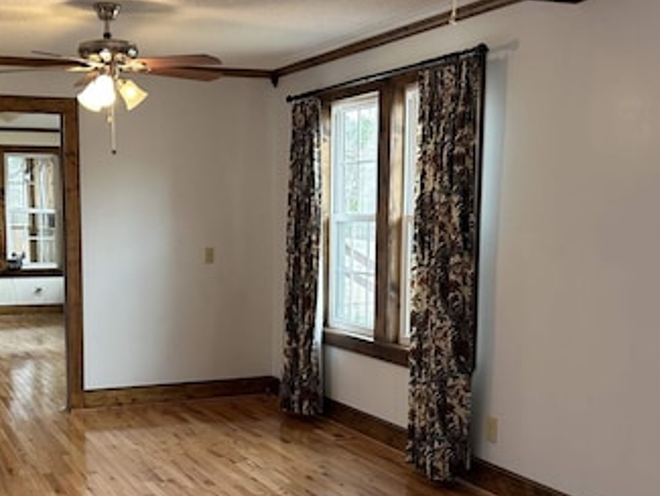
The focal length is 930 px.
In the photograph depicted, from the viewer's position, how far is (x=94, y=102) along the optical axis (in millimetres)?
4885

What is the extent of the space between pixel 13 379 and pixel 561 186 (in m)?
5.28

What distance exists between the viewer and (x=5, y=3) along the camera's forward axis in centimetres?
464

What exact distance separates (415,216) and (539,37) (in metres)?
1.16

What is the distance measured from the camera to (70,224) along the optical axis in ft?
21.8

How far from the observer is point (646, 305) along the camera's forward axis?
3930mm

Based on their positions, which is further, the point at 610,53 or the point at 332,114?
the point at 332,114

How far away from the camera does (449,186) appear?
492 centimetres

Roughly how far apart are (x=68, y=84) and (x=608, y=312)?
4204 mm

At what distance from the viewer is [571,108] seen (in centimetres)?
437

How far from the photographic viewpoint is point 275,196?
23.8ft

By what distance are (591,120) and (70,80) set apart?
12.7 feet

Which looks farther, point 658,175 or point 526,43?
point 526,43

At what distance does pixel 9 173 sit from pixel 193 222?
6.11 meters

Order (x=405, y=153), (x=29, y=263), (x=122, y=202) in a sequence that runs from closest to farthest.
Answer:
(x=405, y=153)
(x=122, y=202)
(x=29, y=263)

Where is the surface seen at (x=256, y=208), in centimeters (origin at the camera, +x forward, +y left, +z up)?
(727, 57, 30)

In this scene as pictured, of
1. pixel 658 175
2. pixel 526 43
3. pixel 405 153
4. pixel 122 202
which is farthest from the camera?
pixel 122 202

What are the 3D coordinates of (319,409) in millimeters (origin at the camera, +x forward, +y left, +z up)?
(6517, 73, -1142)

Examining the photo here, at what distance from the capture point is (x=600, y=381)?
4.18 meters

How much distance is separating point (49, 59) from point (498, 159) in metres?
3.18

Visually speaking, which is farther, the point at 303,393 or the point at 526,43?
the point at 303,393

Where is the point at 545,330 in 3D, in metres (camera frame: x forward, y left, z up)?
(4.52, -1.02, -0.40)

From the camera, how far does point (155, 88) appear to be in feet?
22.6
